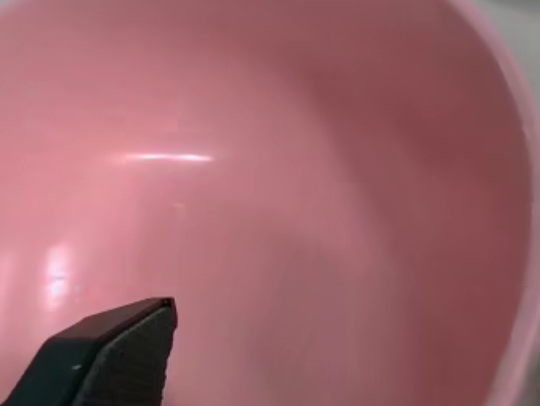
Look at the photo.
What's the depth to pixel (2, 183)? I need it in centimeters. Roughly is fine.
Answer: I'd estimate 17 cm.
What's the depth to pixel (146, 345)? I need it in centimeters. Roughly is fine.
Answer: I'd estimate 9 cm.
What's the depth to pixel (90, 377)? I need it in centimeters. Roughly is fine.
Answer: I'd estimate 7 cm.
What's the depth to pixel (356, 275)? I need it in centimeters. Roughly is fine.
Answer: I'd estimate 14 cm.
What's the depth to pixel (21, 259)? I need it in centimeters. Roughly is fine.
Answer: I'd estimate 17 cm.
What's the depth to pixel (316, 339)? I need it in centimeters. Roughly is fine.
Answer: I'd estimate 14 cm.
